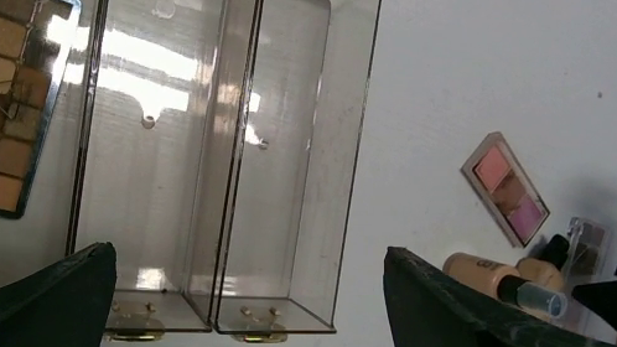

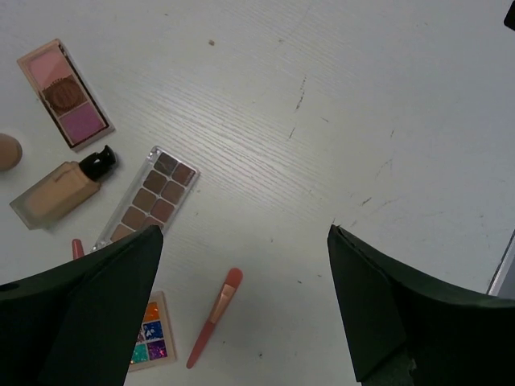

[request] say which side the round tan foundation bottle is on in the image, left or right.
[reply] Left.
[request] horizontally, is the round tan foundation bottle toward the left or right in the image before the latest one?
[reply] Right.
